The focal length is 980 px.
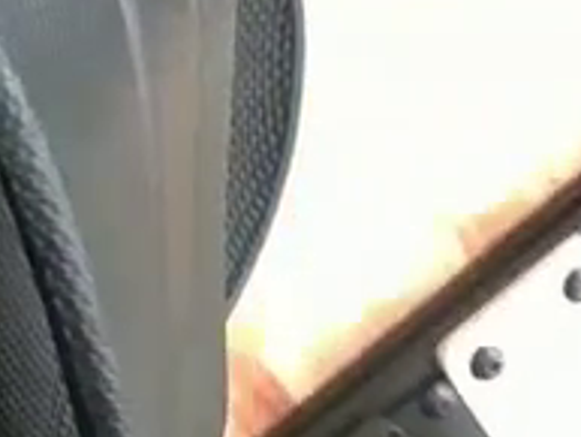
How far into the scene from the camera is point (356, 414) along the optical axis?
0.859ft

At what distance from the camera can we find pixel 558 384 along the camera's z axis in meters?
0.28

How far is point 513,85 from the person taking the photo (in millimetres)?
278

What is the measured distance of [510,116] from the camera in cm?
27.9

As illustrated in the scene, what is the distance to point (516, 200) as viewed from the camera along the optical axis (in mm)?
284

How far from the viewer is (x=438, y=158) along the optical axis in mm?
274
